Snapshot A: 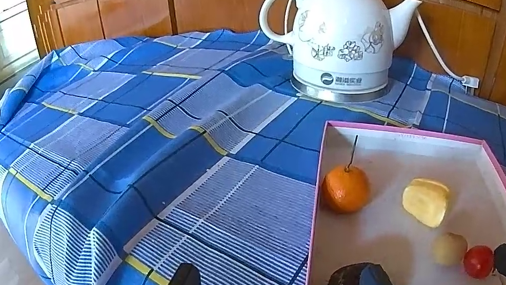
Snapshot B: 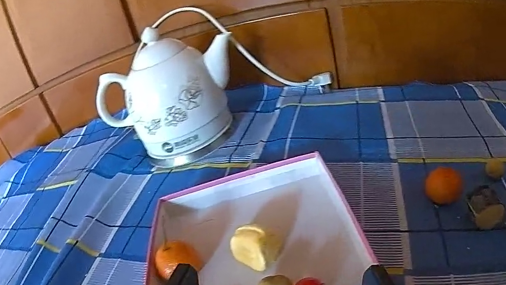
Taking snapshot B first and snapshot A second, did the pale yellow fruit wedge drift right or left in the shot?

right

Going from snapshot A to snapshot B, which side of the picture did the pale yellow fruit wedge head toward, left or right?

left

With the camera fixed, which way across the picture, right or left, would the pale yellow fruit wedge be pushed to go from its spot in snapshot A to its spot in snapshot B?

left

